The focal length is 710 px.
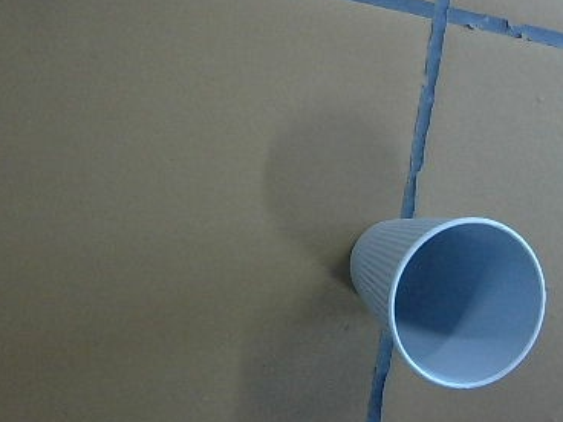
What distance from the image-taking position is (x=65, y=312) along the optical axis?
1.336ft

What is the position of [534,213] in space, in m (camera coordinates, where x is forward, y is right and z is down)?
(0.462, 0.168, 0.002)

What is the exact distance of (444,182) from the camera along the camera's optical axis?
0.45m

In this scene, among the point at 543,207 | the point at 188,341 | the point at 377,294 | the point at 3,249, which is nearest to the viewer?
the point at 377,294

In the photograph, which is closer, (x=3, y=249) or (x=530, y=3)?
(x=3, y=249)

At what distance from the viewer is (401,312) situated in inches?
17.08

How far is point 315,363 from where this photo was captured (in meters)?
0.44

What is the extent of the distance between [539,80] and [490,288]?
0.15 metres

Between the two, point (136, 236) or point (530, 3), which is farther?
point (530, 3)

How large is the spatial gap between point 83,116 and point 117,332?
0.401 feet

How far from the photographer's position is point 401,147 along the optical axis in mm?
438

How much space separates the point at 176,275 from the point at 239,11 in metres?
0.16

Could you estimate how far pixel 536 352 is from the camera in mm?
473

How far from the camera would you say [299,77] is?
42.0 centimetres

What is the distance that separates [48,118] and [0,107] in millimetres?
24

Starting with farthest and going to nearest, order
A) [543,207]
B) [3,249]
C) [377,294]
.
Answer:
[543,207] > [3,249] > [377,294]

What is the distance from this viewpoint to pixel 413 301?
0.43 meters

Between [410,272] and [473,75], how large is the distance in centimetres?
13.2

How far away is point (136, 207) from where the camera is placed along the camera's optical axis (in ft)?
1.34

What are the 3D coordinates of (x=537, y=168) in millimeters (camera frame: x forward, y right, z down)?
(459, 169, -28)

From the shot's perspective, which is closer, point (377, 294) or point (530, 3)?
point (377, 294)

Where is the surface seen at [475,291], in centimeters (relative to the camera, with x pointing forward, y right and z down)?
(40.0, 11.0, 4.6)

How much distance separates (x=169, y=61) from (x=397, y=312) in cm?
20.2
